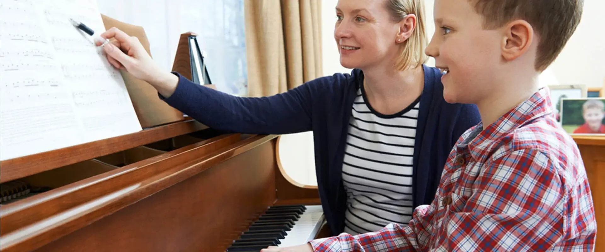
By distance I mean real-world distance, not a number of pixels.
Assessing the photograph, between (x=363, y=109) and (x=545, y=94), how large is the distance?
25.7 inches

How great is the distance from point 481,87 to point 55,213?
0.64 meters

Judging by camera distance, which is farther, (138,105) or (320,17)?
(320,17)

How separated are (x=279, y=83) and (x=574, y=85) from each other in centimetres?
156

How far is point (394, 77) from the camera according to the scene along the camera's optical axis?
132 cm

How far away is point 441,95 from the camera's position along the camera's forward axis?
127 cm

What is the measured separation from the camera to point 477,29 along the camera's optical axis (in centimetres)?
73

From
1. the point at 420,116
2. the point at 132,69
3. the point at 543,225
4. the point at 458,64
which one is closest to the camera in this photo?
the point at 543,225

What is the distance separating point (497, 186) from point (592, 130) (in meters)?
1.87

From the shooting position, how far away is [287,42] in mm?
2199

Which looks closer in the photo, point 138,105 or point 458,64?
point 458,64

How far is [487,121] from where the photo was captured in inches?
31.1

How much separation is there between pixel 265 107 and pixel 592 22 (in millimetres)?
2718

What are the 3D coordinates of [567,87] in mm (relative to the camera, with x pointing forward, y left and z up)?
(2463, -1384, 203)

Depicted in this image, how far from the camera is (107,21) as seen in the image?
1113 mm

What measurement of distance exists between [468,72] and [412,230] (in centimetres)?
37

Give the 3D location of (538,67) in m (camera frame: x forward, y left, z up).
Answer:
(0.75, -0.38, 0.09)

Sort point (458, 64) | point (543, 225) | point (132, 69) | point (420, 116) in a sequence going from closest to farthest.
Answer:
point (543, 225)
point (458, 64)
point (132, 69)
point (420, 116)

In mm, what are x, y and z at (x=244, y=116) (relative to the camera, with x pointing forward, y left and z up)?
(1276, 157, 25)

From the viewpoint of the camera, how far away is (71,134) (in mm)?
722

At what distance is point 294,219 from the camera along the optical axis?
52.5 inches

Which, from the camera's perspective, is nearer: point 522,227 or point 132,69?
point 522,227

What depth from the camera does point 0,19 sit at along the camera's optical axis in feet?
2.21
